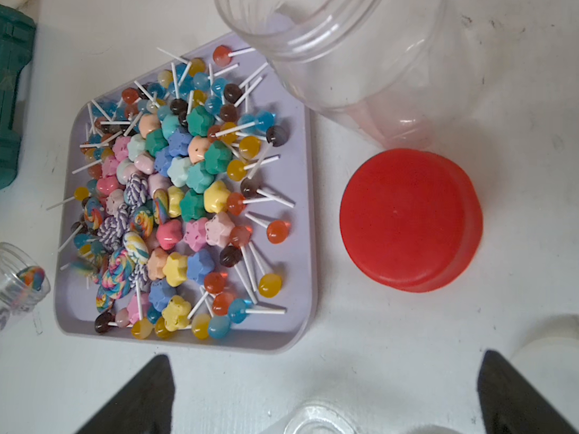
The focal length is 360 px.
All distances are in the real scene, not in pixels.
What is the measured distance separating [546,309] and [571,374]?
0.026 meters

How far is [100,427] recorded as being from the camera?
0.078m

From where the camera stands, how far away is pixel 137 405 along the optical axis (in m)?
0.088

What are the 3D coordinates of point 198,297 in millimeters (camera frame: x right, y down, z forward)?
(-67, 54, 283)

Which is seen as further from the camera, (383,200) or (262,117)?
(262,117)

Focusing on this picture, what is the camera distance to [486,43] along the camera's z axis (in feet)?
0.582

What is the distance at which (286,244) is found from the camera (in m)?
0.242

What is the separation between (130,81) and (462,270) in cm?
33.8

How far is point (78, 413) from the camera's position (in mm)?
359

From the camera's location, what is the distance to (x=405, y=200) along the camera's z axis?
16.8 centimetres

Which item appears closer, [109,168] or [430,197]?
[430,197]

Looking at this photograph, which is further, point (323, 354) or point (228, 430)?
point (228, 430)

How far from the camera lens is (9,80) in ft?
1.646

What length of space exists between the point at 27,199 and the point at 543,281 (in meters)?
0.537

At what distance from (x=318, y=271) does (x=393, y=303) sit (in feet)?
0.163

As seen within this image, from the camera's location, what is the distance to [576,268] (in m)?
0.154

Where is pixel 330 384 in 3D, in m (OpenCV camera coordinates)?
(0.025, 0.090, 0.220)
